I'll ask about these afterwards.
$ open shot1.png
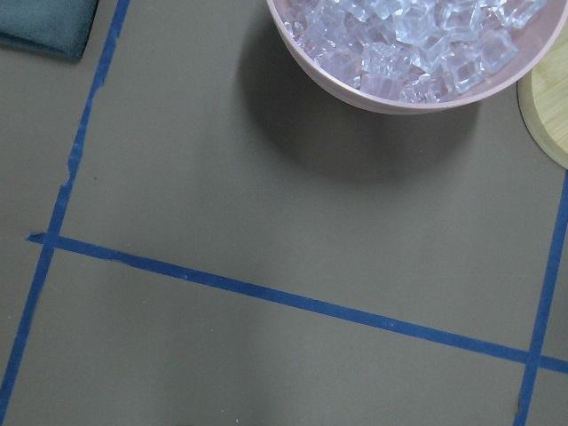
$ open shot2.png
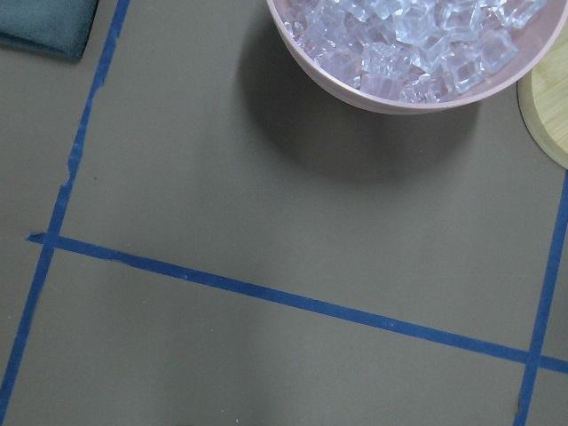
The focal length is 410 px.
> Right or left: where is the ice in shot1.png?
right
